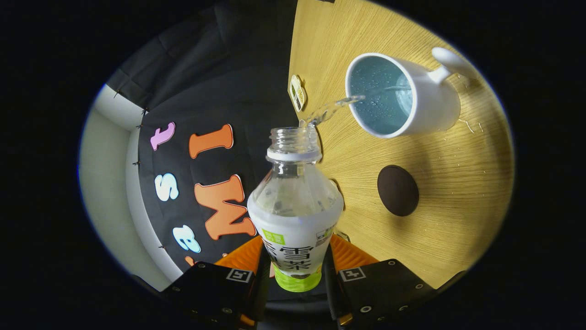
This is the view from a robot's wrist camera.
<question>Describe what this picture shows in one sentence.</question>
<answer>In a round fisheye view, a gripper holds a plastic bottle with a green base while clear liquid streams between its open mouth and a tilted white mug, with a wooden surface and colorful letters on black cloth behind.</answer>
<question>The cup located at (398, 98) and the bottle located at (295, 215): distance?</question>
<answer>9.0 inches or so.</answer>
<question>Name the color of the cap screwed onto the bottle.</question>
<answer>The bottle has no cap on.</answer>
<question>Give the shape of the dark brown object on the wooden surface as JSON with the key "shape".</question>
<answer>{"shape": "oval"}</answer>
